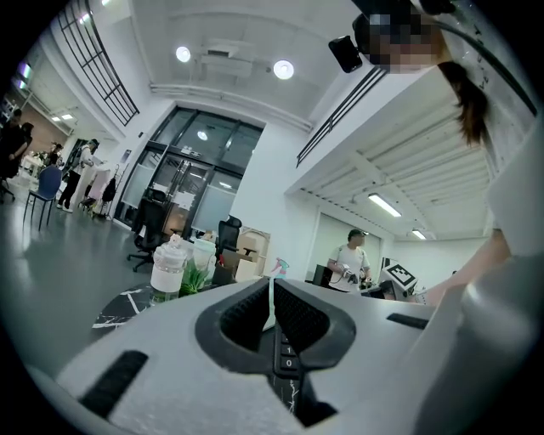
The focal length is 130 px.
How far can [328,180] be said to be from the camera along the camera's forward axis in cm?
274.2

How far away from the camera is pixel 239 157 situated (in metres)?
3.53

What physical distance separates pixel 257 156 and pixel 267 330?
3693 millimetres

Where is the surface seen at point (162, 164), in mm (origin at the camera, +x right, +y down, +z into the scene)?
(-3251, -1556, 2955)

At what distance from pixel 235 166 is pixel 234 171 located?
0.15 metres

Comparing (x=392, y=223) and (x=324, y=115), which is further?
(x=392, y=223)

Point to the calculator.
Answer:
(287,356)

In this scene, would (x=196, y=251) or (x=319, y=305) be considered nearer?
(x=319, y=305)

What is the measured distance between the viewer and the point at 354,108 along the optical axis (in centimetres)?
129.8

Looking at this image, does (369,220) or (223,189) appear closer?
(223,189)

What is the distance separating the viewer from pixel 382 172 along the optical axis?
180.1 cm

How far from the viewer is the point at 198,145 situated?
10.724 feet

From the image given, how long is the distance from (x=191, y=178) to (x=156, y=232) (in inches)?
90.87

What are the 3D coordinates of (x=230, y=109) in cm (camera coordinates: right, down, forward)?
(-133.1, -342.7, 326.1)

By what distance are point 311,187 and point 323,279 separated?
2.48 m

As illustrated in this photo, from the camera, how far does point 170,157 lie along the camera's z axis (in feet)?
9.93

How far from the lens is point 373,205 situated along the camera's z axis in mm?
2936

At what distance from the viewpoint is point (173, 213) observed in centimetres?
297.2
